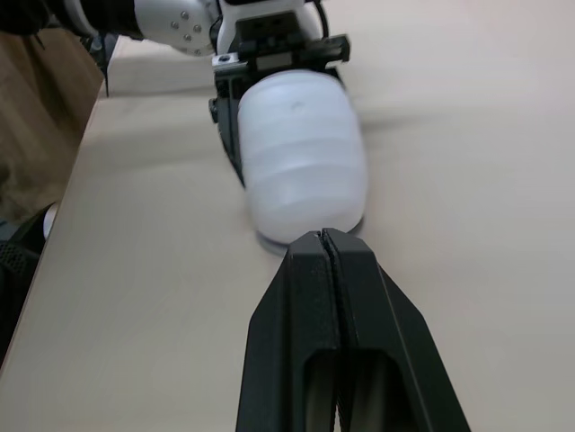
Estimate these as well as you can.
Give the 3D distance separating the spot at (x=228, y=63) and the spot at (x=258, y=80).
18 millimeters
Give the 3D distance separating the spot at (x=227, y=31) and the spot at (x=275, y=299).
184 millimeters
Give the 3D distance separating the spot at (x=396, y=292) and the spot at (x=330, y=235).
20 millimeters
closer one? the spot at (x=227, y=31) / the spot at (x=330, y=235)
the spot at (x=330, y=235)
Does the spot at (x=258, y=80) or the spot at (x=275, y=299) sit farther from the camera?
the spot at (x=258, y=80)
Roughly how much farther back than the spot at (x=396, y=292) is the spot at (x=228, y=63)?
123 millimeters
